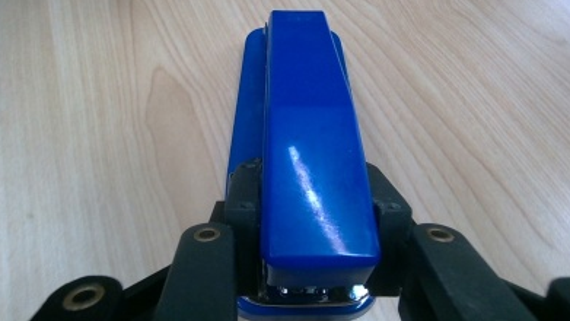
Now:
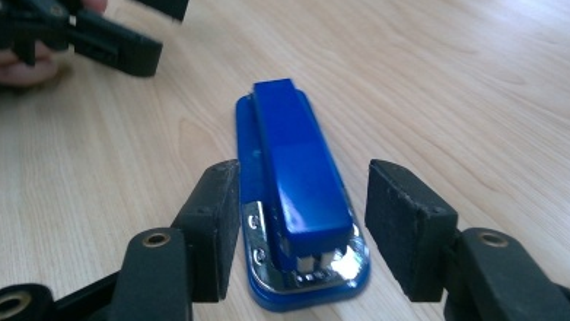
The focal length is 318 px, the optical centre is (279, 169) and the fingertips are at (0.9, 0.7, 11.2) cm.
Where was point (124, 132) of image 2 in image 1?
[78, 71]
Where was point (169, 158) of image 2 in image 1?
[131, 120]
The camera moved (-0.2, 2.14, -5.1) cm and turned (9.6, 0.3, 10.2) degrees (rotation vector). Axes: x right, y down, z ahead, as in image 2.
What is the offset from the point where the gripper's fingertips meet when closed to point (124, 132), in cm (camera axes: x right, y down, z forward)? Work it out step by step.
Same point in image 1: (78, 71)
Lens distortion: small
Without the rotation = (78, 71) rotated by (-9.6, -0.3, -10.2) degrees = (72, 162)
Parallax in x = 72 − 124 = -52 px
Pixels from centre = 72 − 279 = -207 px
Depth = (focal length × move right − pixels from centre × move ahead) / parallax = (318 × (-0.2) − (-207) × (-5.1)) / (-52) = (-63.6 − 1055.7) / (-52) = -1119.3 / (-52) = 21.5 cm
Right of the camera = (x − centre x) × depth / focal length = (124 − 279) × 21.5 / 318 = -10.5 cm
Down from the camera = (y − centre y) × depth / focal length = (132 − 169) × 21.5 / 318 = -2.5 cm
From the fingertips = (right, down, depth) − fingertips = (-10.5, -2.5, 21.5) − (0.9, 0.7, 11.2) = (-11.4, -3.2, 10.3) cm
Between the fingers? no
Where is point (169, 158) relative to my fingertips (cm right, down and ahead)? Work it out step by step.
Same point in image 1: (131, 120)
Lens distortion: small
Without the rotation = (131, 120) rotated by (-9.6, -0.3, -10.2) degrees = (128, 200)
Parallax in y = 200 − 158 = 42 px
Pixels from centre = 200 − 169 = 31 px
Depth = (focal length × move down − pixels from centre × move ahead) / parallax = (318 × 2.14 − 31 × (-5.1)) / 42 = (680.52 − (-158.1)) / 42 = 838.62 / 42 = 20.0 cm
Right of the camera = (x − centre x) × depth / focal length = (169 − 279) × 20.0 / 318 = -6.9 cm
Down from the camera = (y − centre y) × depth / focal length = (158 − 169) × 20.0 / 318 = -0.7 cm
From the fingertips = (right, down, depth) − fingertips = (-6.9, -0.7, 20.0) − (0.9, 0.7, 11.2) = (-7.8, -1.4, 8.8) cm
Between the fingers? no
